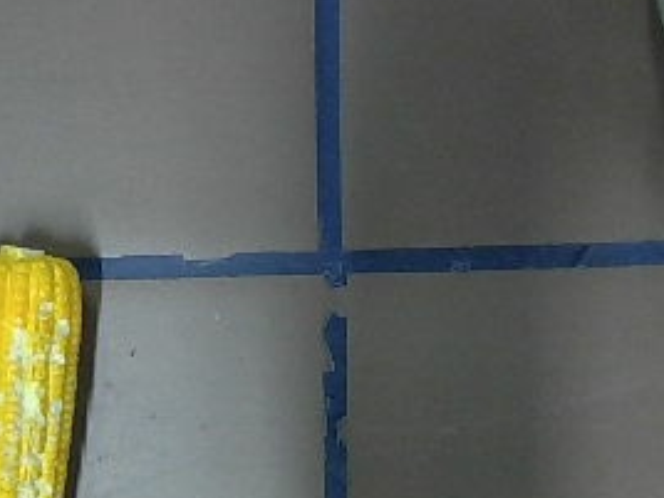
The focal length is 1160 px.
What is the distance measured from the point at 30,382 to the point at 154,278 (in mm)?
74

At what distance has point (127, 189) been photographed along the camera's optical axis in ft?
1.549

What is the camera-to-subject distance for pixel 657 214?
49.1 cm

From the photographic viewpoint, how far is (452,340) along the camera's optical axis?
0.488 metres

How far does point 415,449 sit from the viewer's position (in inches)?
19.32

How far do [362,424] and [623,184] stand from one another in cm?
14.2

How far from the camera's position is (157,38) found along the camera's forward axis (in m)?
0.467

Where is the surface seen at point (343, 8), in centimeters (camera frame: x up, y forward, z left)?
(9.4, 47.3, -0.4)

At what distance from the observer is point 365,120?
478 millimetres

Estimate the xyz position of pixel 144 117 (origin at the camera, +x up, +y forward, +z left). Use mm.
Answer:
(53, 470, 76)

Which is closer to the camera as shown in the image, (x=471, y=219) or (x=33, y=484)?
(x=33, y=484)

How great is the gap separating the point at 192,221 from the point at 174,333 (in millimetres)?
47

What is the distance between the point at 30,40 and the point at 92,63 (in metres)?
0.026

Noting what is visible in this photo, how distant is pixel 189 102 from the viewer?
0.471 metres

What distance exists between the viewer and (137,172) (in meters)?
0.472

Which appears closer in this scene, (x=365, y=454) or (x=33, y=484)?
(x=33, y=484)

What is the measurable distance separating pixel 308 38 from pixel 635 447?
0.709ft

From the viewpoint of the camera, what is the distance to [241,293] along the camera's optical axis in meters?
0.479

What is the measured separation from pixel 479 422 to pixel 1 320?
0.202 m

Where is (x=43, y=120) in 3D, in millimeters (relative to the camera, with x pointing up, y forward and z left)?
(53, 467, 117)
